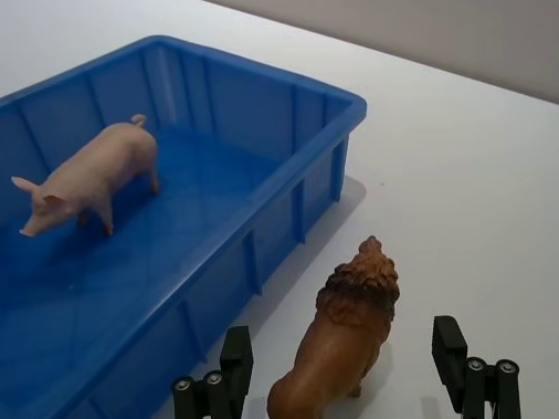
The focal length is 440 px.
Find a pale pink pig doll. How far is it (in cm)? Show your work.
Pixel: (122, 153)
Edge pixels: (24, 226), (156, 156)
Size in pixels = sqrt((156 - 24)^2 + (226 - 156)^2) = 149 px
True size: about 8.3 cm
Distance from the camera = focal length * true size / size in pixels = 440 * 8.3 / 149 = 24.5 cm
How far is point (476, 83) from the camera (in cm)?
46.0
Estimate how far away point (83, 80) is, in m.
0.28
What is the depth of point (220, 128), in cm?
34.1
